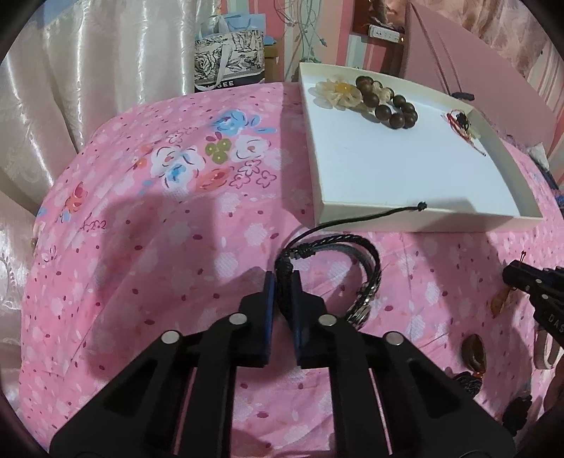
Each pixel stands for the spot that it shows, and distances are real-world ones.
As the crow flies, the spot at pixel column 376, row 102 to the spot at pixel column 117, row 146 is 12.2 inches.
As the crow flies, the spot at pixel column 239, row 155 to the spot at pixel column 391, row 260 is 5.8 inches.
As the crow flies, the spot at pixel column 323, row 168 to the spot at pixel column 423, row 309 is 5.3 inches.
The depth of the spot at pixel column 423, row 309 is 4.6 inches.
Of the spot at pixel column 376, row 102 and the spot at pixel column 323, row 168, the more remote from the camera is the spot at pixel column 376, row 102.
